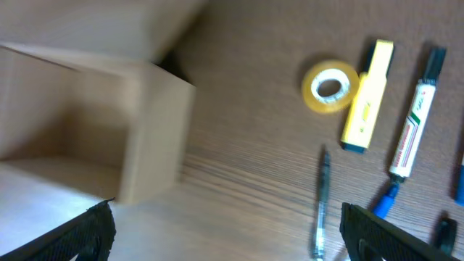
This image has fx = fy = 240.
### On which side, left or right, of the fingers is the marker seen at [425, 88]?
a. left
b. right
b. right

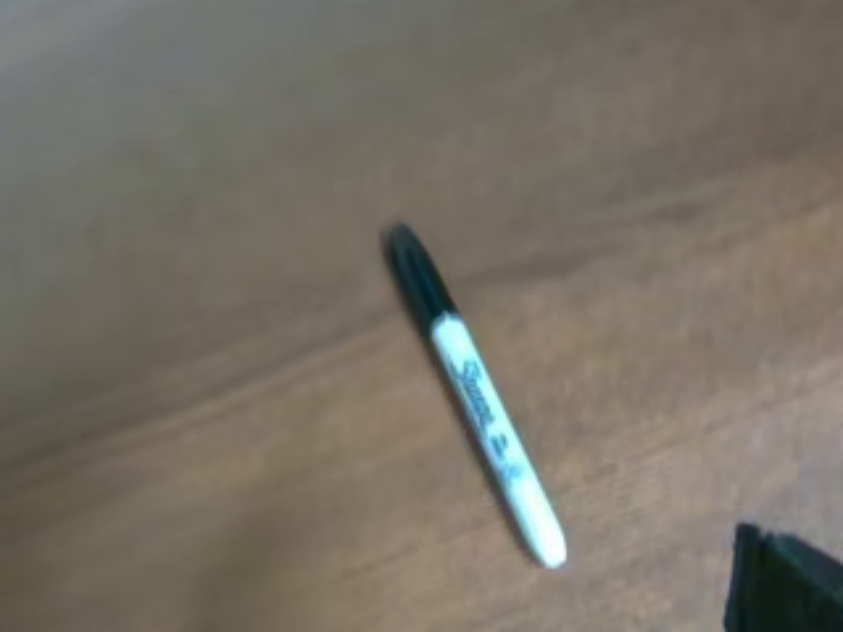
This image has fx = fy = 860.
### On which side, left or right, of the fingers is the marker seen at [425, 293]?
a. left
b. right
b. right

